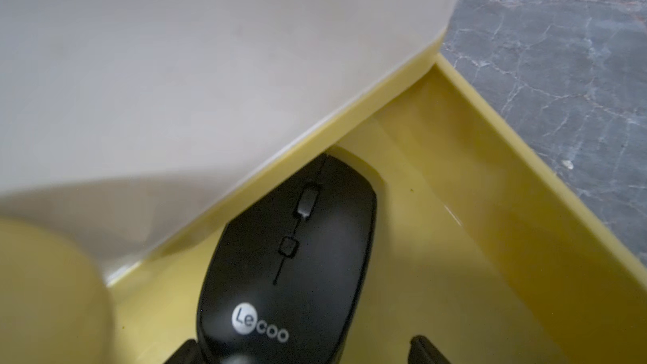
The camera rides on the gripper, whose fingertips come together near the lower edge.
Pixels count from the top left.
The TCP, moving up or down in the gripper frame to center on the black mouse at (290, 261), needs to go 2.7 centimetres up.
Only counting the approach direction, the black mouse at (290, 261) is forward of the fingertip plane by 1.6 centimetres.
